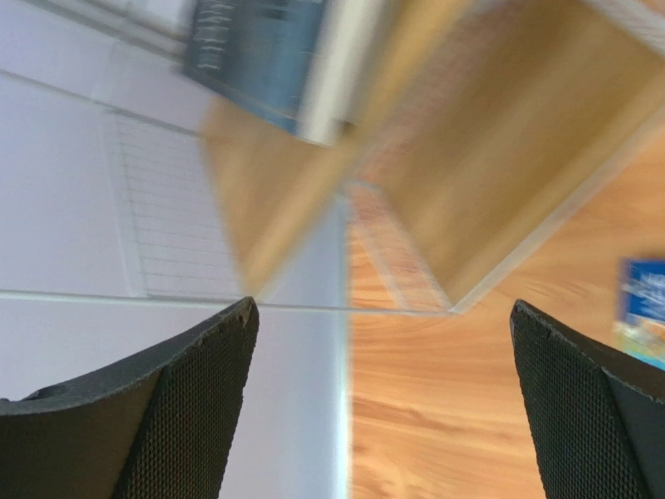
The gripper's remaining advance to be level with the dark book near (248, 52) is 18.4 cm.
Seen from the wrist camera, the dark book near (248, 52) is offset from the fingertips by 8.4 cm left.
